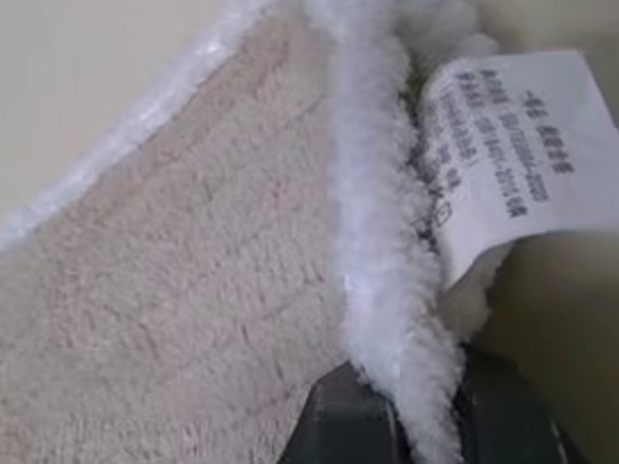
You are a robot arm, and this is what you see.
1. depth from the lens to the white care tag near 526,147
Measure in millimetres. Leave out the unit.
84
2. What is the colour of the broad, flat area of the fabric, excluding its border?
The broad, flat area of the fabric is a pale beige.
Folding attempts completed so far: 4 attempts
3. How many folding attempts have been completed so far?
4 attempts
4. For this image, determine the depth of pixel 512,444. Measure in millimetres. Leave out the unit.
69
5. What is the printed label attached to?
The edge of the fluffy fabric
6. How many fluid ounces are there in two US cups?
There are 16 US fluid ounces in two US cups.
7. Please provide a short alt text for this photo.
A close-up view of a soft, fluffy piece of fabric, with dark gripper parts at the bottom of the frame.
